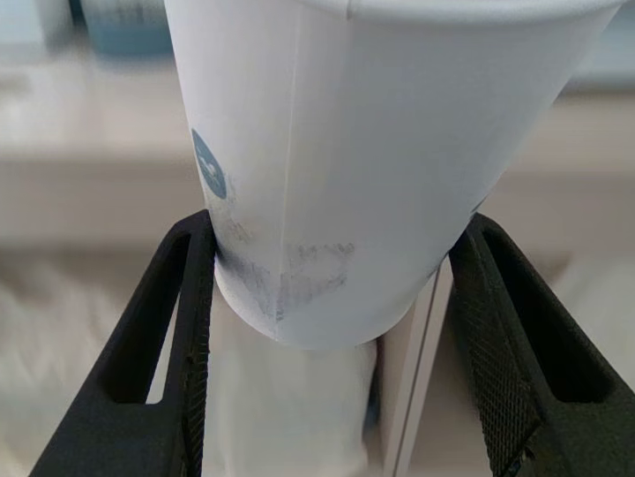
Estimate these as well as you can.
Prompt: What's the as-the-crow-flies distance from the spot at pixel (377, 378) to the spot at pixel (112, 131) in metres? Number only.
Response: 0.506

Prompt: Is it the spot at pixel (415, 356) or the spot at pixel (112, 131) that's farther from the camera?
Response: spot at pixel (415, 356)

Prompt: Which sits in front relative to the camera, the spot at pixel (625, 54) or the spot at pixel (11, 352)?
Response: spot at pixel (625, 54)

Prompt: Range to the spot at pixel (329, 313) in metres? Number only.
Response: 0.109

Prompt: Estimate the true distance between the spot at pixel (11, 352) and the spot at pixel (329, 313). Use metres. Number only.
Response: 0.802

Prompt: what is distance of the spot at pixel (11, 332) to the camera
Use metres. Number only.
Response: 0.770

